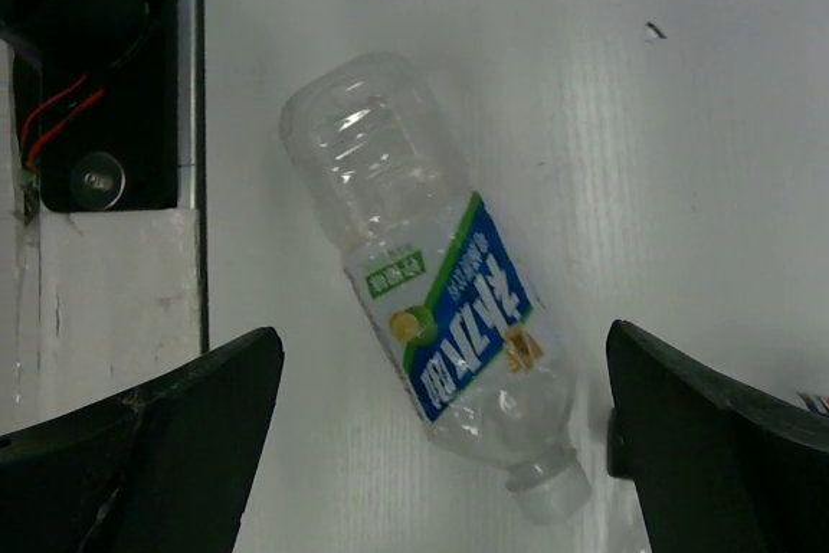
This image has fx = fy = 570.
In a 1x2 grid whose cells are indexed by increasing x, which cell contains the cap at pixel (551, 501), column 0 or column 1?
column 1
To centre the cap at pixel (551, 501) by extending the frame, which side should I extend, right or left?
right
